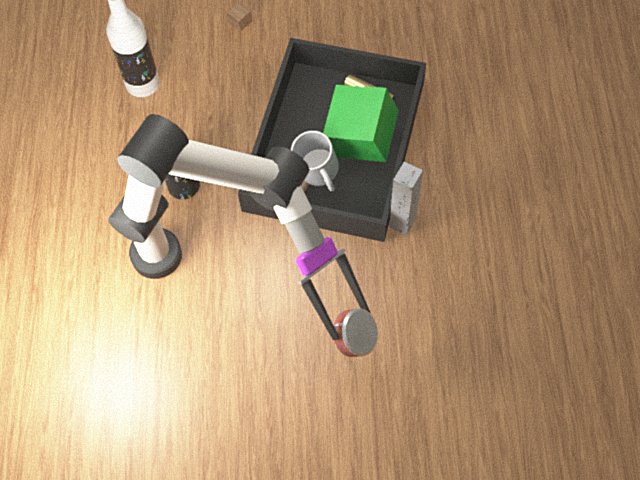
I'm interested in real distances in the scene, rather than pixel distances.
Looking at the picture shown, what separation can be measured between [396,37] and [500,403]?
0.87m

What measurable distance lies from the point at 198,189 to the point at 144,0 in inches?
21.23

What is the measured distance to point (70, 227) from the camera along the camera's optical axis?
1897 mm

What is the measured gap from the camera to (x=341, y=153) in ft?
6.23

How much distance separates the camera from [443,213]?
1.89 meters

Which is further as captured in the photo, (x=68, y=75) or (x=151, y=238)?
(x=68, y=75)

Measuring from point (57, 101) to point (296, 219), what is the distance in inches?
29.66

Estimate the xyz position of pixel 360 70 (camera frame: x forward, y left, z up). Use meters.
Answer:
(2.032, -0.089, 0.372)

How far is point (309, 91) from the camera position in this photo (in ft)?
6.66

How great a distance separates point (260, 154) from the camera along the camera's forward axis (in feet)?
6.29

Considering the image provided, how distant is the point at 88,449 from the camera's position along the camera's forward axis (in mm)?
1688

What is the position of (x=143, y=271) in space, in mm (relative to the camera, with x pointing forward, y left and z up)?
(1812, 345, -62)

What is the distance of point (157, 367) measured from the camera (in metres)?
1.76

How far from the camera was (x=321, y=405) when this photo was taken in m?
1.71

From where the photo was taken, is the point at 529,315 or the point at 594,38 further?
the point at 594,38

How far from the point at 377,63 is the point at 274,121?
0.837 feet

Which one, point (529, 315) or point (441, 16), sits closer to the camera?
point (529, 315)
